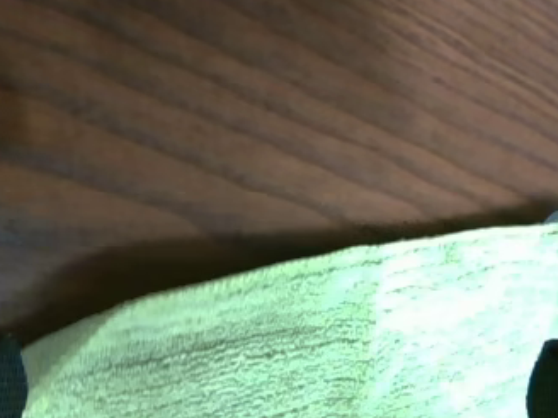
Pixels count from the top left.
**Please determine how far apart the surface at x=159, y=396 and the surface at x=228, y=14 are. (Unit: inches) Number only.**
4.2

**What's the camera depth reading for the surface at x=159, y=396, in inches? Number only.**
6.1

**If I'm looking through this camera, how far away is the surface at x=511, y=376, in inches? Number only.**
9.4

